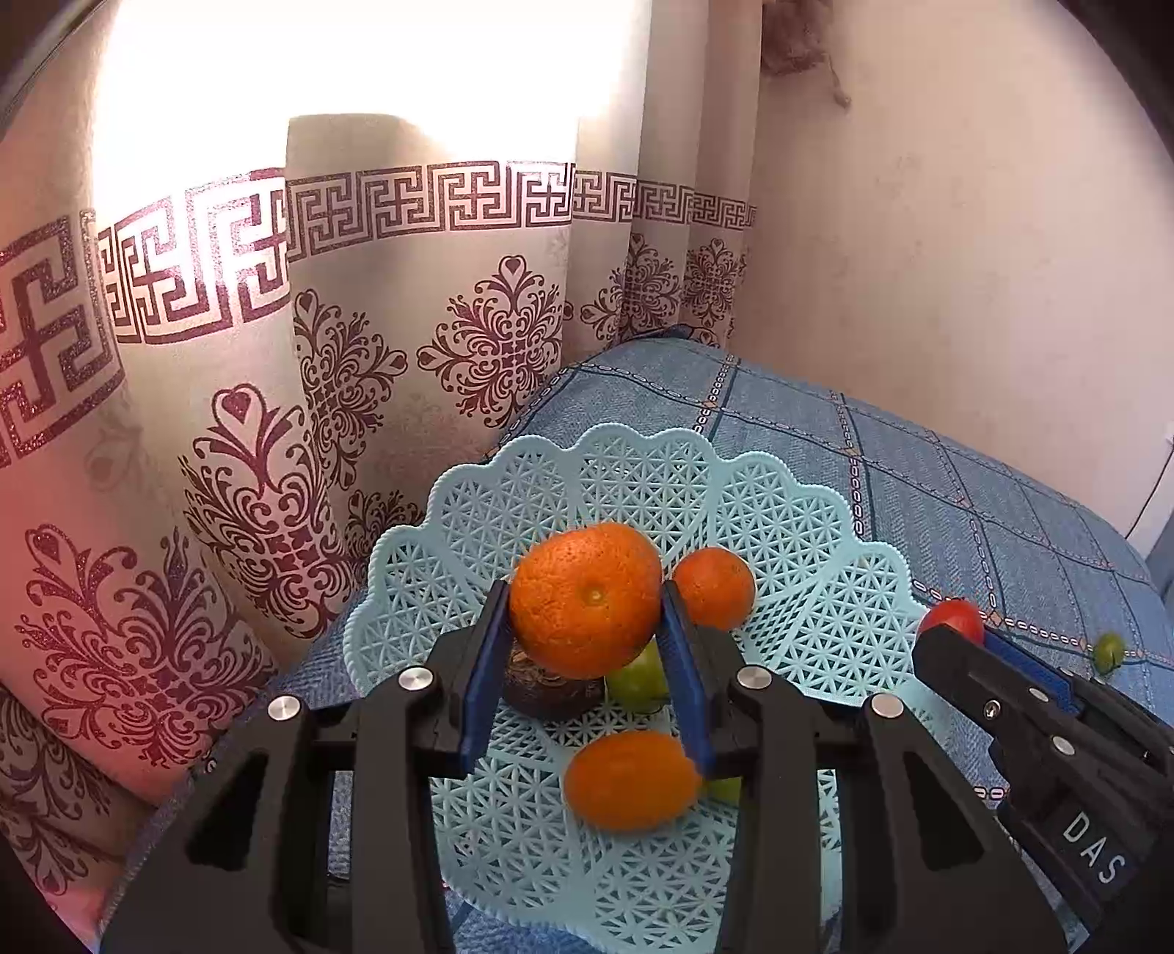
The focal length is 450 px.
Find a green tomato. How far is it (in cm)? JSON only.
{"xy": [637, 687], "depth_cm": 14.6}
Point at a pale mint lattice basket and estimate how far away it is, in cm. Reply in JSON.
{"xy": [833, 621], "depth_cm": 17.4}
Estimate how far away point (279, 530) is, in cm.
15.1
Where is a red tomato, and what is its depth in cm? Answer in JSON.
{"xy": [960, 614], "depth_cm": 9.8}
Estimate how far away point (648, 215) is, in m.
0.468
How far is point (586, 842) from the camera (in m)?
0.108
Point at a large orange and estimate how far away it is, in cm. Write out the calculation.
Position in the image: (585, 594)
Endpoints: (511, 621), (660, 586)
Size in pixels = sqrt((660 - 511)**2 + (621 - 586)**2) = 153 px
Physical size ~ 3.7 cm
Distance from the camera = focal length * physical size / size in pixels = 450 * 3.7 / 153 = 10.9 cm
